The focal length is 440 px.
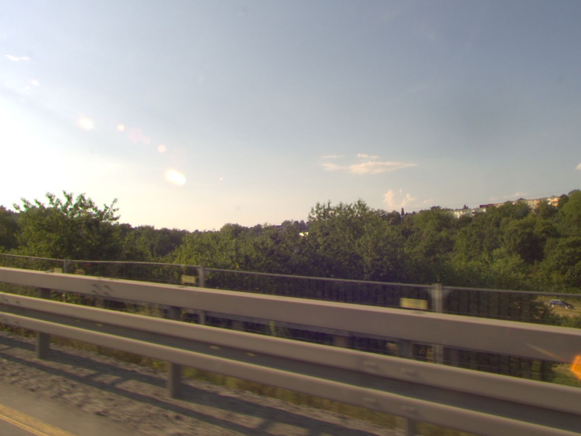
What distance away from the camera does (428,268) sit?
30069mm

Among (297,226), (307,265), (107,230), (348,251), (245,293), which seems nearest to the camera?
(107,230)

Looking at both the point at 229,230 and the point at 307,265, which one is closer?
the point at 307,265

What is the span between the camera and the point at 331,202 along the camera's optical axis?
113 ft

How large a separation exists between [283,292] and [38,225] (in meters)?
12.5

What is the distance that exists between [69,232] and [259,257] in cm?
1045

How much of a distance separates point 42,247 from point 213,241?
12.0m

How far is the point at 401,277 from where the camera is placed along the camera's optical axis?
97.7 feet

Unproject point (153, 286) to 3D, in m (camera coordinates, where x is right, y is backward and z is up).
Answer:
(-6.62, -21.09, -3.19)

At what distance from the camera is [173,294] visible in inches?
847

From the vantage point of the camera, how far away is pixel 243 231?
30.5 m

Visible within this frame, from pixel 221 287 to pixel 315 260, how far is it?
17.9ft

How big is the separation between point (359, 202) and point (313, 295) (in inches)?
453

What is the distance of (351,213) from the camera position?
33.8 metres

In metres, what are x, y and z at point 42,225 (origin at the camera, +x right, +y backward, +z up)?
(-11.62, -20.24, -0.34)

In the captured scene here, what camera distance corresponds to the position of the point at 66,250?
2047 centimetres

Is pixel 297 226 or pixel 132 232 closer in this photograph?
pixel 132 232

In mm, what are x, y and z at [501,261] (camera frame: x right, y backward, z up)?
(15216, -31971, -3021)

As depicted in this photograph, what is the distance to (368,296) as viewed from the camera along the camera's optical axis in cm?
2606

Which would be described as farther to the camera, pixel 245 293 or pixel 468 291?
pixel 468 291

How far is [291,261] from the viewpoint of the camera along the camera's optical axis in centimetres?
2328

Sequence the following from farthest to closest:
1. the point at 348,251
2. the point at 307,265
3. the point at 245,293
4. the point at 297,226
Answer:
the point at 348,251 > the point at 297,226 > the point at 307,265 > the point at 245,293

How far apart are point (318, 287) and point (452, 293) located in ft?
36.2
